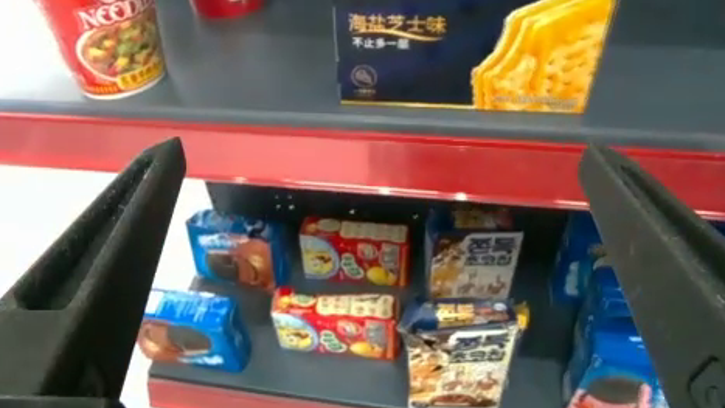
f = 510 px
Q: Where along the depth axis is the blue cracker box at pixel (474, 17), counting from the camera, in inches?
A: 11.9 in.
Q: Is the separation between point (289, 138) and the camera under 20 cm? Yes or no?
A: no
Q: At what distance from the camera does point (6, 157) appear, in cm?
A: Looks like 39.6 cm.
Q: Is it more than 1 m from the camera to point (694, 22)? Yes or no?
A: no
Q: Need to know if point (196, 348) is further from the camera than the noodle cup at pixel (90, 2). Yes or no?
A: yes
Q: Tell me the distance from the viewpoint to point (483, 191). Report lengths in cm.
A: Its depth is about 33.2 cm.
